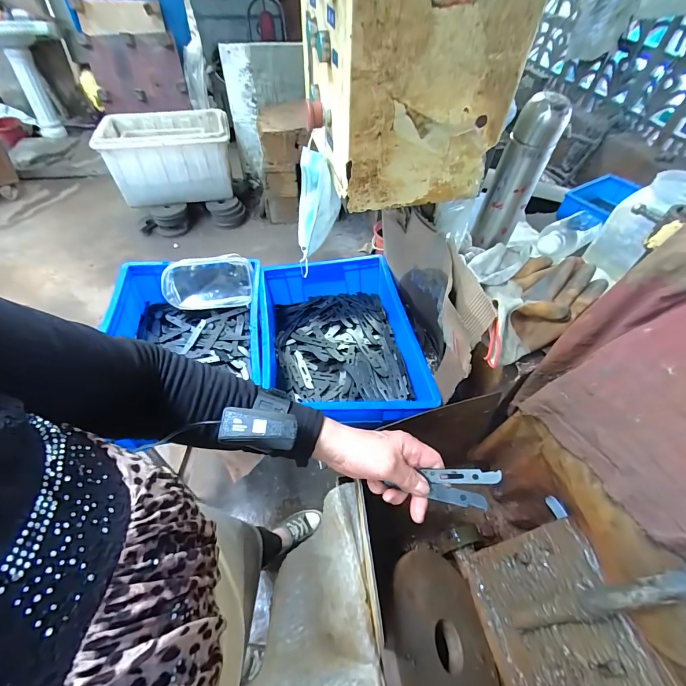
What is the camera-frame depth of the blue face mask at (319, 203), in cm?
57.2
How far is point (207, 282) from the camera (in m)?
0.80
